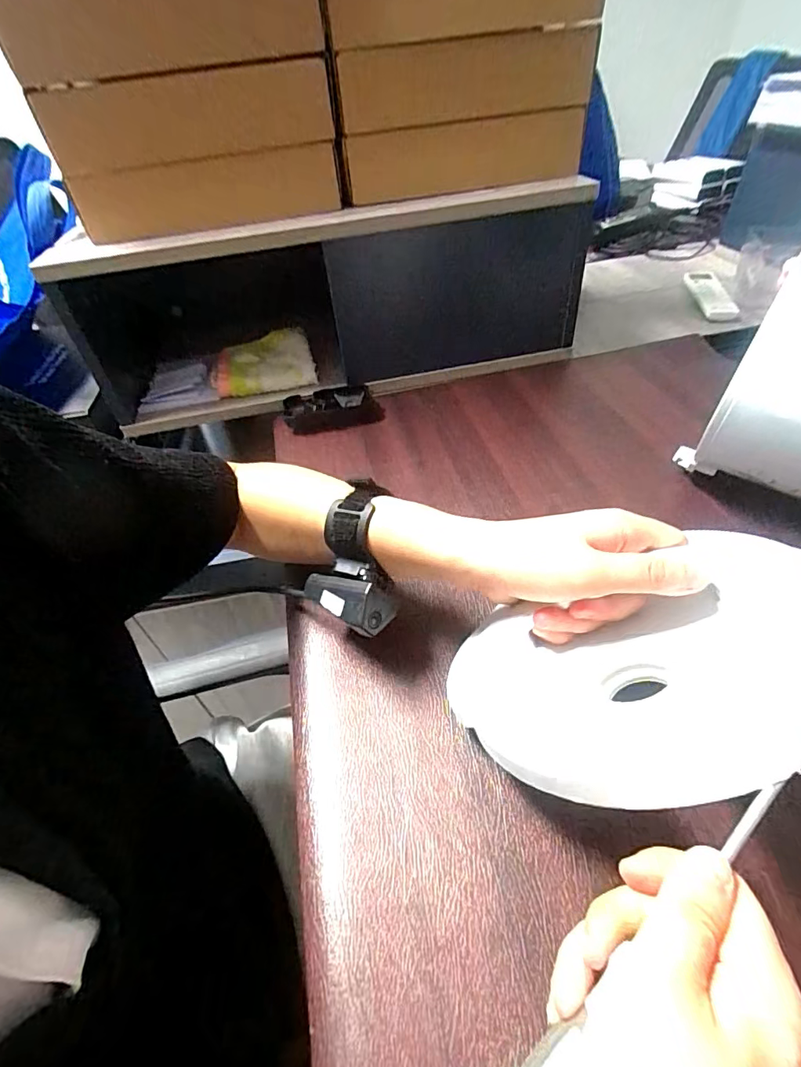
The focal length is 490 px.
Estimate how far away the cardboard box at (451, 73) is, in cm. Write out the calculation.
Edge pixels: (340, 93), (594, 63)
Physical span ≈ 26.0 cm
Span in the image = √((594 − 340)² + (93 − 63)²) = 256 px
Distance from the camera = focal length × physical span ÷ span in the image = 490 × 26.0 ÷ 256 = 49.8 cm
